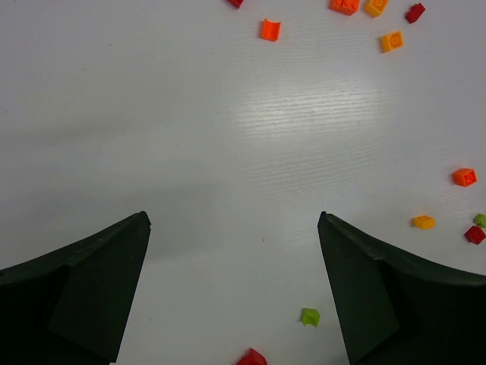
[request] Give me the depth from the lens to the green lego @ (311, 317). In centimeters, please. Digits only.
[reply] 34.0
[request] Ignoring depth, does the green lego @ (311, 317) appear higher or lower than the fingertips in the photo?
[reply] Lower
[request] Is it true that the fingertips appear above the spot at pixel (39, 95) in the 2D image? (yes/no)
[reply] No
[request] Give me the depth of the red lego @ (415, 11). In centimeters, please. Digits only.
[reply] 30.0
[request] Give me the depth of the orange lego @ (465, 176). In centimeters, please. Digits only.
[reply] 34.0
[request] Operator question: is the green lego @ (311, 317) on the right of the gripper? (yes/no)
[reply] Yes
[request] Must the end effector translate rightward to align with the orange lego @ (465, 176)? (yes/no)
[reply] Yes
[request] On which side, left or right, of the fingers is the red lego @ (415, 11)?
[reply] right
